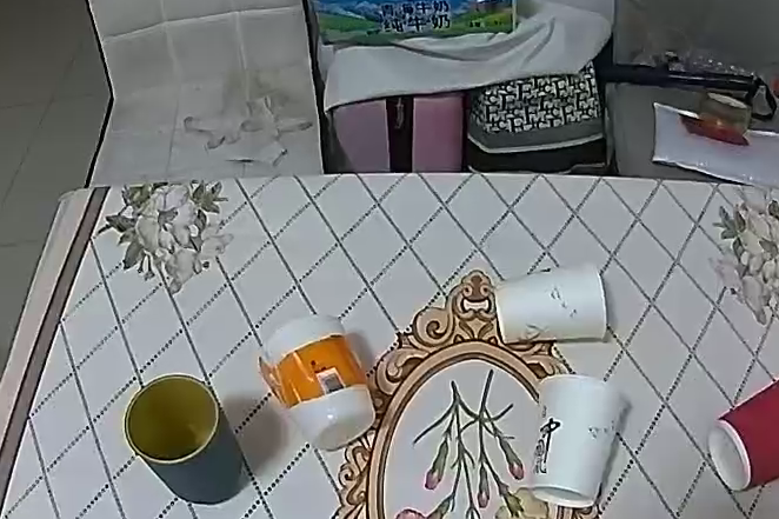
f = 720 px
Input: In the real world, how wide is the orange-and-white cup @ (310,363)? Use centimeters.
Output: 6.6cm
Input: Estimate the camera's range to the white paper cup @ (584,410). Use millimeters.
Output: 514mm
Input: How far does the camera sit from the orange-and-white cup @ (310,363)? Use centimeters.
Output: 54.6cm
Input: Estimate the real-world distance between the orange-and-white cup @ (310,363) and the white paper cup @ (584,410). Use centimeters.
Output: 21.0cm
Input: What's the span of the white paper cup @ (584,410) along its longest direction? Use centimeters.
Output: 9.9cm
